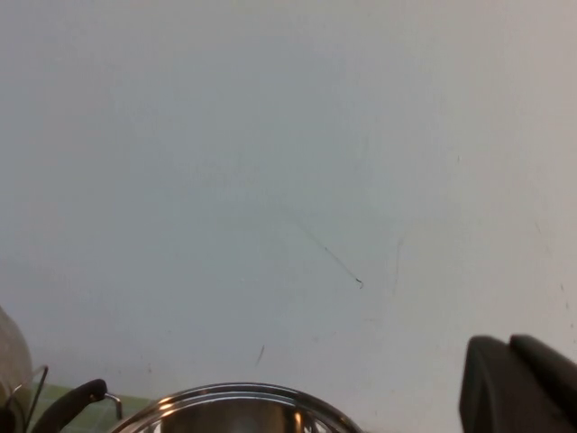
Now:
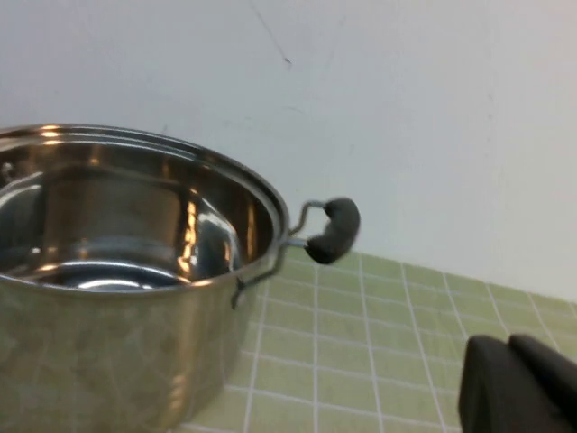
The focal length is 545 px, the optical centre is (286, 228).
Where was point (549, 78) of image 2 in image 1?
out of view
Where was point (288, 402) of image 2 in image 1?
out of view
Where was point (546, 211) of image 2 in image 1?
out of view
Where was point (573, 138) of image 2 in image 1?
out of view
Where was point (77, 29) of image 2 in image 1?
[180, 286]
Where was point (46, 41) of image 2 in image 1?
[156, 298]
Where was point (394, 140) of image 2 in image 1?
hidden
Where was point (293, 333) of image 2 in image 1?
out of view
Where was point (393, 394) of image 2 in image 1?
out of view
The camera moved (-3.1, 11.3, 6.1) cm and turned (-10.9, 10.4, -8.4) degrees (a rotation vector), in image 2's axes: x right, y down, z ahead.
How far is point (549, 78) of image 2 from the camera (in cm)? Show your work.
Same point in image 1: out of view, so can't triangulate
Depth: about 50.9 cm
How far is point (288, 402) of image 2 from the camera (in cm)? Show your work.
Same point in image 1: out of view, so can't triangulate
Depth: about 40.0 cm
